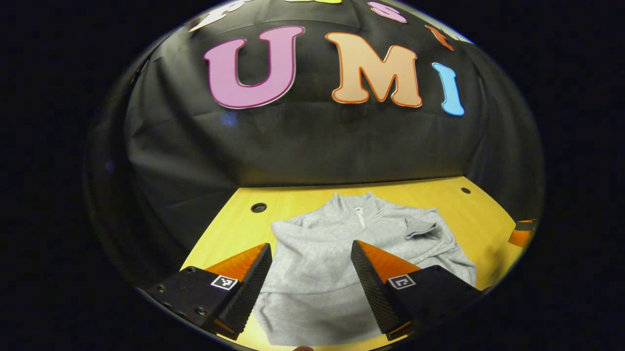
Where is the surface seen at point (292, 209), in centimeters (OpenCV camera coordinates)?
(-5.8, 10.4, 45.2)

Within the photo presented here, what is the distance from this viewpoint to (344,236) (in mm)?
335

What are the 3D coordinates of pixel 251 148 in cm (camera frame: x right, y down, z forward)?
(-19.1, -10.6, 45.9)

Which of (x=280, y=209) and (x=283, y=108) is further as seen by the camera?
(x=280, y=209)

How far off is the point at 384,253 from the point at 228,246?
0.351m

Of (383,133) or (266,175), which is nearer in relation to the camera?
(383,133)

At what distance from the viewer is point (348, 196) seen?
0.464 m

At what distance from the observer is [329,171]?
52.3 centimetres

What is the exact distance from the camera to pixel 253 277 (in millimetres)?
81

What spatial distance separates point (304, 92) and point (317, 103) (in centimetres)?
5.1

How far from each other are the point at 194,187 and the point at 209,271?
55.8 centimetres

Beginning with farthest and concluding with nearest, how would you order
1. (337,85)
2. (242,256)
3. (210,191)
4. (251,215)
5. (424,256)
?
1. (210,191)
2. (251,215)
3. (337,85)
4. (424,256)
5. (242,256)

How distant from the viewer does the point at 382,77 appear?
336 millimetres

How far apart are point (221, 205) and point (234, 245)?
0.298 metres

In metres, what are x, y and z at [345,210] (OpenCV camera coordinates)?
(0.090, 0.097, 0.401)

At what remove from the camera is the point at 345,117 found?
419 mm

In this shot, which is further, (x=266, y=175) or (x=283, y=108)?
(x=266, y=175)

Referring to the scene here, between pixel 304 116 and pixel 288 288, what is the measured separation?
18.15 inches

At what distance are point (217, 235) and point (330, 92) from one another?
0.540 meters

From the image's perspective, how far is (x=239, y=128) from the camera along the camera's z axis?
415 millimetres

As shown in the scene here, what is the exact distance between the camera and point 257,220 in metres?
0.404

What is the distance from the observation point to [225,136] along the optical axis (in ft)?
1.382

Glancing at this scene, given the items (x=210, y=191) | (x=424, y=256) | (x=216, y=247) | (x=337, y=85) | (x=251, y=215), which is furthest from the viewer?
(x=210, y=191)
